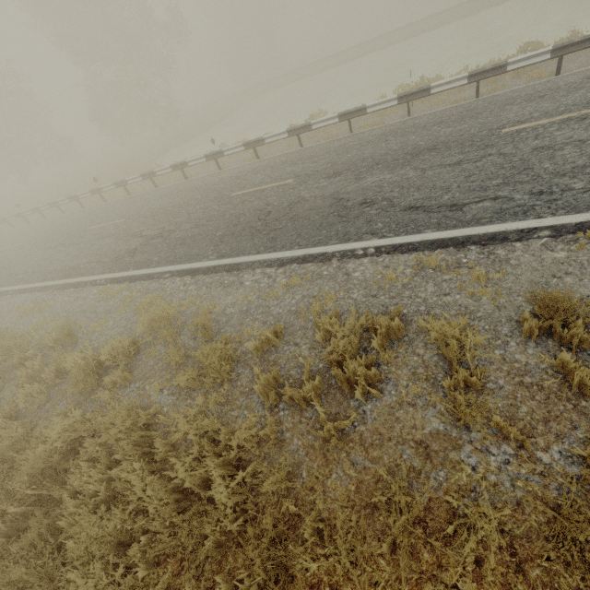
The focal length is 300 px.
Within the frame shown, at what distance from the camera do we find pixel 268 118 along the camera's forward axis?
77.8ft

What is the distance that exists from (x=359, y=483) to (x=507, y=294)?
295 cm

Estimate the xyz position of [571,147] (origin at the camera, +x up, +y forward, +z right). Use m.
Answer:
(2.67, 5.32, 4.98)

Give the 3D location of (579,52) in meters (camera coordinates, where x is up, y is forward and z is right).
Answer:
(8.08, 9.81, 9.46)

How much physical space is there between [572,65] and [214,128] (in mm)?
26766

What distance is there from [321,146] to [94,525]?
11343mm

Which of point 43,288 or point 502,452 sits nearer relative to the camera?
point 502,452

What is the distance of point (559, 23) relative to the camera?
16172 millimetres

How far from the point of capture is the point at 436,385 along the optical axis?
3.25 m

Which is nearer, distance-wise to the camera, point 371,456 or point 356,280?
point 371,456

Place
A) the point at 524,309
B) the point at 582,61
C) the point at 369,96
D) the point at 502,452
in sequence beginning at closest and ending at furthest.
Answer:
the point at 502,452 < the point at 524,309 < the point at 582,61 < the point at 369,96

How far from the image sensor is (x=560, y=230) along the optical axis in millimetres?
4180

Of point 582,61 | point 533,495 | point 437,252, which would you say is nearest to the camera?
point 533,495

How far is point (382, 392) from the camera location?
3.40 metres

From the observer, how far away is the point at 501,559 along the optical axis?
7.45 feet

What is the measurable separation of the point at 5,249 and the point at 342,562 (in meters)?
20.4

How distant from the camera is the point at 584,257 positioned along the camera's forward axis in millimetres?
3826

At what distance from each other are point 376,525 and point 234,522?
4.50ft

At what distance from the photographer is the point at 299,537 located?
9.20ft
